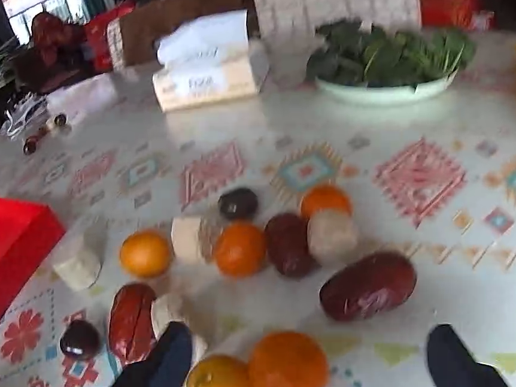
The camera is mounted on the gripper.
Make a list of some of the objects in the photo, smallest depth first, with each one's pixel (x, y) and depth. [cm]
- red date: [378, 283], 17.8 cm
- red date: [131, 338], 18.7 cm
- dark brown round fruit: [81, 340], 18.9 cm
- white cylindrical food piece: [333, 235], 20.8 cm
- orange fruit: [239, 251], 21.0 cm
- red date: [286, 234], 21.6 cm
- white cylindrical food piece: [193, 238], 22.4 cm
- orange fruit: [148, 253], 22.6 cm
- white cylindrical food piece: [73, 260], 23.0 cm
- orange fruit: [319, 197], 23.2 cm
- dark brown round fruit: [241, 203], 25.5 cm
- white plate: [360, 95], 35.9 cm
- green leafy vegetable: [350, 55], 36.7 cm

